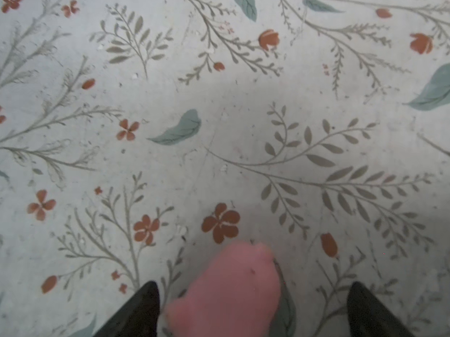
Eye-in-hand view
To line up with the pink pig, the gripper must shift left.
